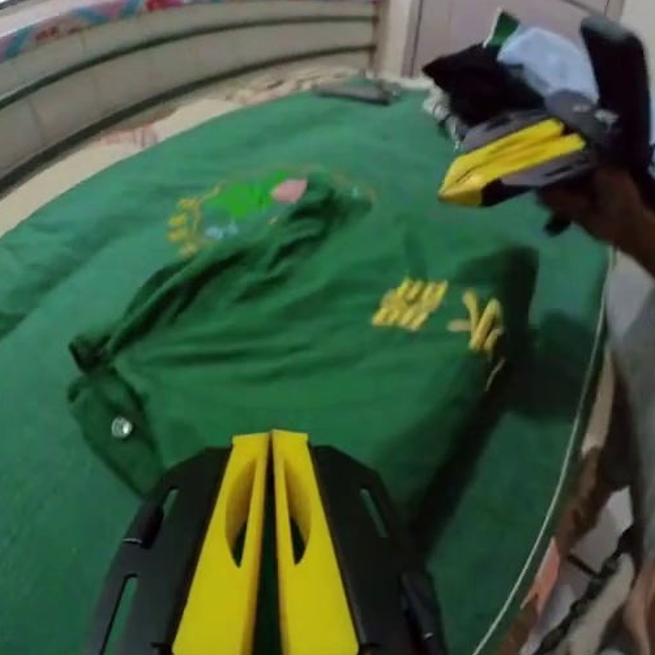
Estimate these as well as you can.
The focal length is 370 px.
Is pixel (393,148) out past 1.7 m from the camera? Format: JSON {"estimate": false}
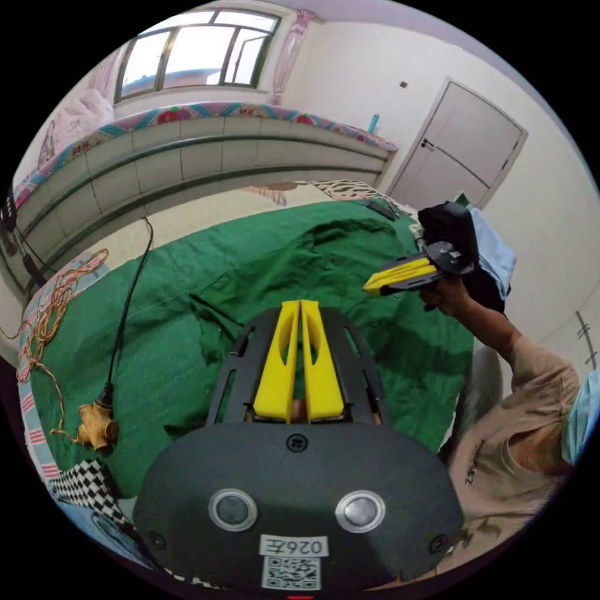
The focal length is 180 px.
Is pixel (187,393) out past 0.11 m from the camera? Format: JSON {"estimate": true}
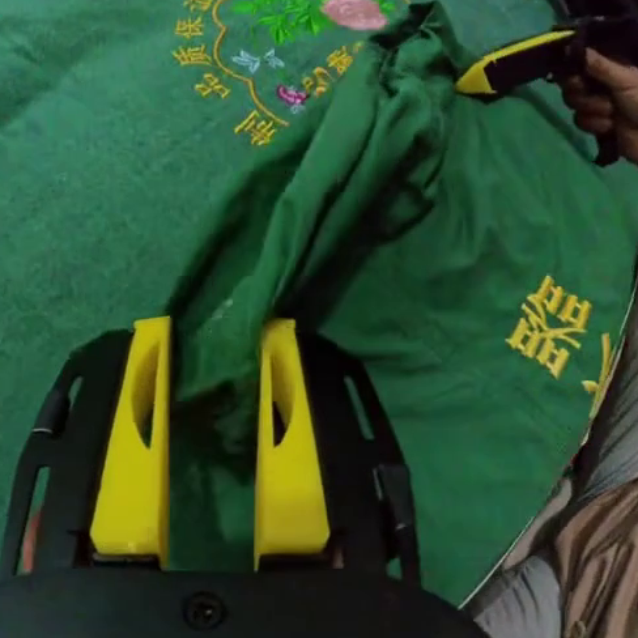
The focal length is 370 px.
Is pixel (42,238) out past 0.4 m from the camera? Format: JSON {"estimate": false}
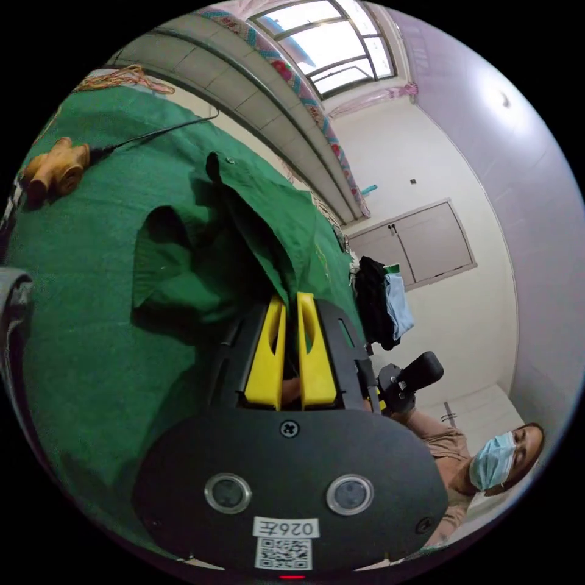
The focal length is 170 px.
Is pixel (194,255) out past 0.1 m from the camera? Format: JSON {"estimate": true}
